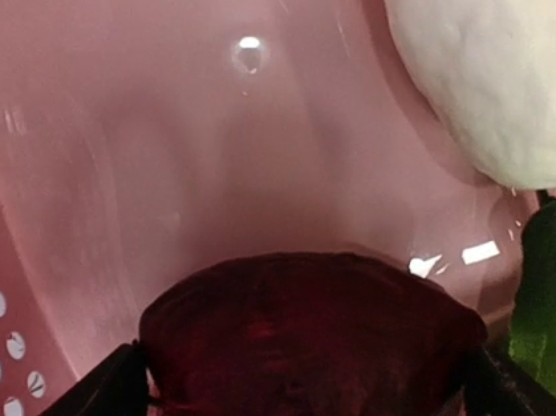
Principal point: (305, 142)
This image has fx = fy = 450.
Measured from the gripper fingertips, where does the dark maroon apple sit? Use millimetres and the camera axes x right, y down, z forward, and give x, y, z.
[-1, -10, -13]
